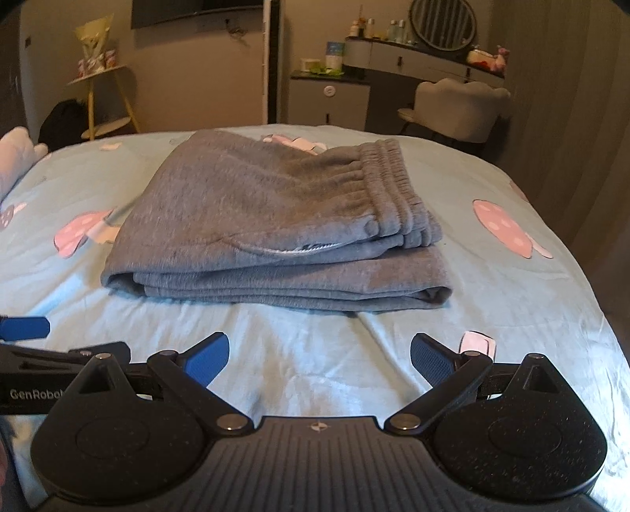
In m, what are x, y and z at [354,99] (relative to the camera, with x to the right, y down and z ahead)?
(0.160, -0.818, 1.238)

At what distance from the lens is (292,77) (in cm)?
118.5

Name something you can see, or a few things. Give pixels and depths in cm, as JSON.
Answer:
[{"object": "padded chair", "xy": [460, 106], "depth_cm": 101.2}, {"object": "grey cabinet", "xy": [328, 98], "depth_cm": 124.4}, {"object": "yellow-legged side table", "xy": [91, 107], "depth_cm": 116.5}]

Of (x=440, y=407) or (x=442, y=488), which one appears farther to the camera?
(x=440, y=407)

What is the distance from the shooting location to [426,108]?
111.4 cm

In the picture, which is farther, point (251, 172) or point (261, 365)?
point (251, 172)

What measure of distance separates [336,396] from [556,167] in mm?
1234

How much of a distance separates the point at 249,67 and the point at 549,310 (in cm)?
186.4

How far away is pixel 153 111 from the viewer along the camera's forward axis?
153.2 cm

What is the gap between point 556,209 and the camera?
865mm

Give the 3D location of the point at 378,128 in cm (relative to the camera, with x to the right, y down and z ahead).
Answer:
(30.2, -74.5, 140.5)

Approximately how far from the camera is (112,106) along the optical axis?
1426mm

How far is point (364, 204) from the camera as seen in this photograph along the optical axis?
0.27 meters

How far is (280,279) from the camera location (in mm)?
238

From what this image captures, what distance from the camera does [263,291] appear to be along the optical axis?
24.3 cm

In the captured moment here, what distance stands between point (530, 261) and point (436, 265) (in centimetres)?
19.5

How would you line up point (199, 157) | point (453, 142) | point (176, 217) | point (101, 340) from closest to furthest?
point (101, 340) < point (176, 217) < point (199, 157) < point (453, 142)

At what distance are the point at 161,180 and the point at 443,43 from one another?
1.76 meters
